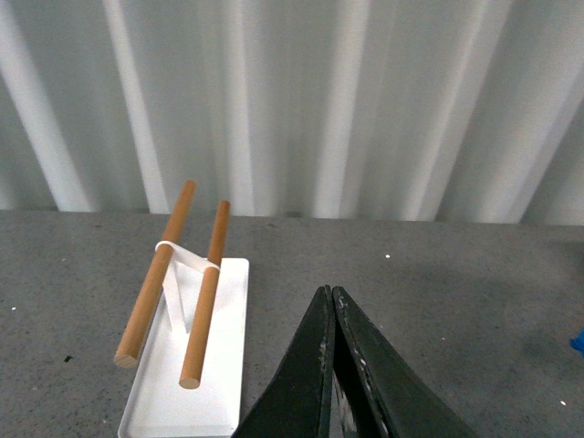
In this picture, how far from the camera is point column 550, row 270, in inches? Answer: 22.1 in.
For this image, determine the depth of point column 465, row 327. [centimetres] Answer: 45.7 cm.
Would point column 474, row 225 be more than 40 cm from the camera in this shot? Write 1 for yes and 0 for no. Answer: 1
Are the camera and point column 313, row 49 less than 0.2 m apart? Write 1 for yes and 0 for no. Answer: 0
